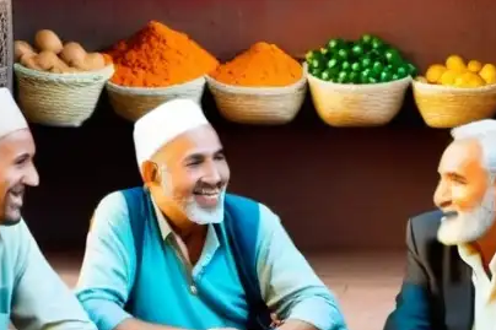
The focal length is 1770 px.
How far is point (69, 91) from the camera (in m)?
6.50
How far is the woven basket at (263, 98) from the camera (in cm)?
683.2
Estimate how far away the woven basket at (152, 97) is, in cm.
666.4
